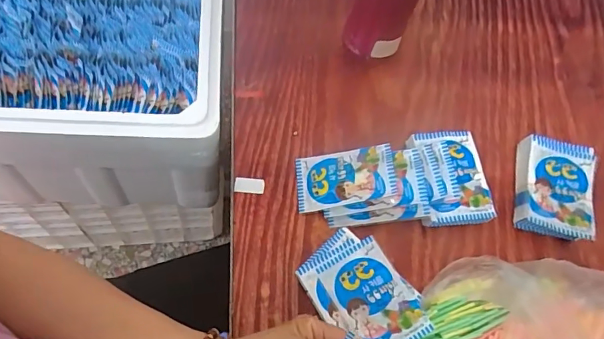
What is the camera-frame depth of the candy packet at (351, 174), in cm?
48.7
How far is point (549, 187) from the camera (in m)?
0.486
